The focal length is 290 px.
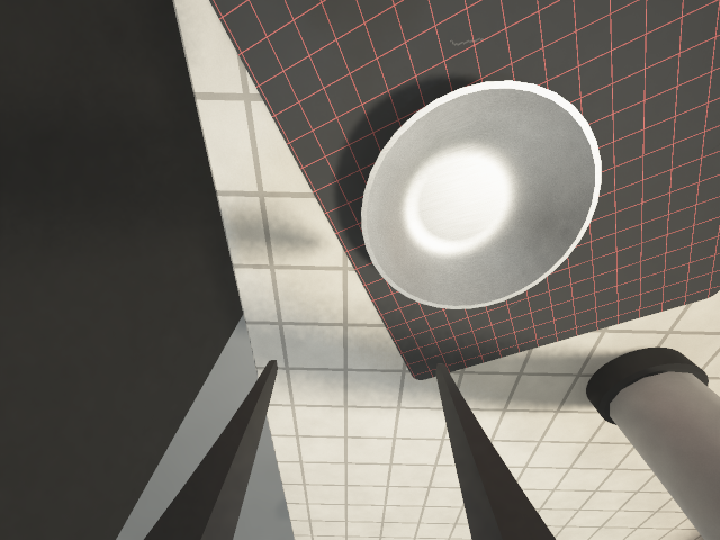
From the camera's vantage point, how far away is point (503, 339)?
25.9cm

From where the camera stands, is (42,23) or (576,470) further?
(42,23)

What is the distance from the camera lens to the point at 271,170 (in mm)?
190

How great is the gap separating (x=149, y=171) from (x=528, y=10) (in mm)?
702

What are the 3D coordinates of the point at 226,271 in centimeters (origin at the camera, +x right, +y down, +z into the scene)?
(-44.6, 0.6, 97.4)

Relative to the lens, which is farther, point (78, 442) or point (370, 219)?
point (78, 442)

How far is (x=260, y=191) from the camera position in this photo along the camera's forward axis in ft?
0.65

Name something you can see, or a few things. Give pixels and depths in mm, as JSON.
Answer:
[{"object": "bowl", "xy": [480, 195], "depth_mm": 191}]

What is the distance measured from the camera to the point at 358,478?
0.39 m

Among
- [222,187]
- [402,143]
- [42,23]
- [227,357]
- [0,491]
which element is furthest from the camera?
[227,357]

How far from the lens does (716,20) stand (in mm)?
149

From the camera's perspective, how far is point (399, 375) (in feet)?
0.94

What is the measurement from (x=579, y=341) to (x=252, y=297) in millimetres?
290

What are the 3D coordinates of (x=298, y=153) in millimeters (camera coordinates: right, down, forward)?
(-38, -73, 183)

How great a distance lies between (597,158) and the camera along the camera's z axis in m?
0.15

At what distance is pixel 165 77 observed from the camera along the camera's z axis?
65.3cm

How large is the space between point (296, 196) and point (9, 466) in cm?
53.7

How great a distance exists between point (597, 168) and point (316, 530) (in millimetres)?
603
